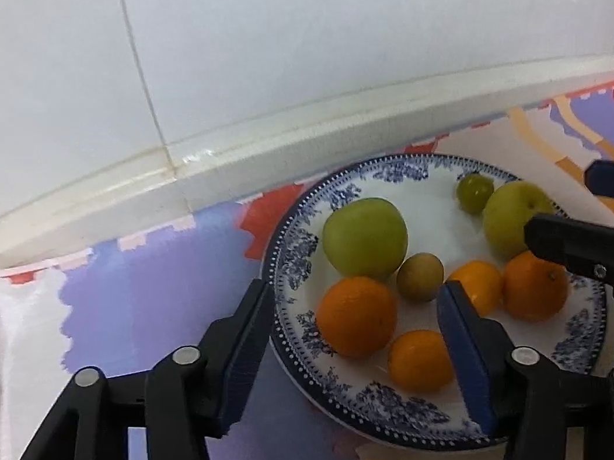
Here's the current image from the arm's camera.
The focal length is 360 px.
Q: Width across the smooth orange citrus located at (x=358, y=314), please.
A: 4 cm.
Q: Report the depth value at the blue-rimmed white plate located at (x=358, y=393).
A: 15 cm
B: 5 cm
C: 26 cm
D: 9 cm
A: A
